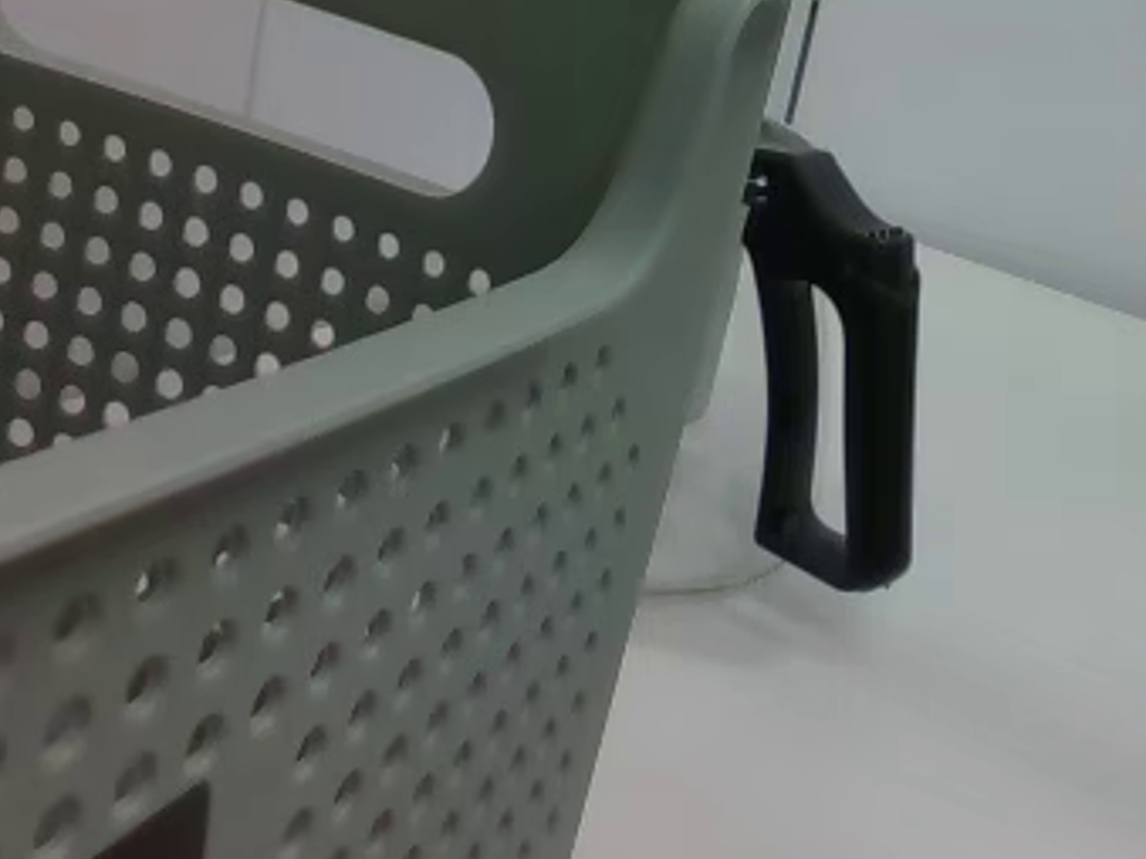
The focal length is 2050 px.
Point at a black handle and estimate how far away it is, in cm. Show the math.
Position in the image: (813, 235)
Endpoints: (827, 154), (846, 590)
Span in the image = √((846 - 827)² + (590 - 154)²) = 436 px
Physical span ≈ 11.1 cm
Distance from the camera = focal length × physical span / span in the image = 2050 × 11.1 / 436 = 52.2 cm
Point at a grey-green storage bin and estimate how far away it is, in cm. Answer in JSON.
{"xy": [218, 647], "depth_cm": 20.4}
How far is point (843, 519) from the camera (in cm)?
57.7
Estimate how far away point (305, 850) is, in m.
0.233
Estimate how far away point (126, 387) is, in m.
0.391
